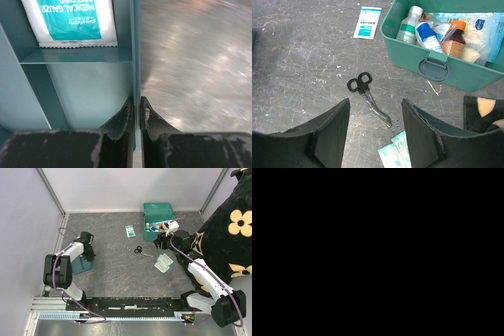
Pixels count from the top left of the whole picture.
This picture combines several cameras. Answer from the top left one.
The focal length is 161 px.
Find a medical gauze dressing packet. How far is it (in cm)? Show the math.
Position in the image: (69, 18)
Edges: (28, 19), (114, 19)
Apparent span = 114 - 28 = 86 px
Physical span: about 6.3 cm
Depth = focal length * physical span / apparent span = 161 * 6.3 / 86 = 11.8 cm
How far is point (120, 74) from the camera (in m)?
0.143
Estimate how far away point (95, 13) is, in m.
0.112
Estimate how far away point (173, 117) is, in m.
0.178
